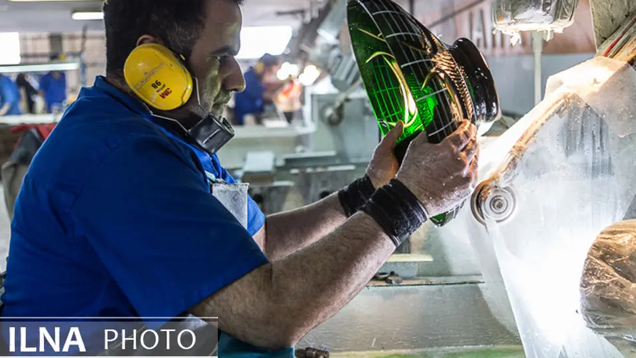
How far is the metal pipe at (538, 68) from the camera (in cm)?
207.0
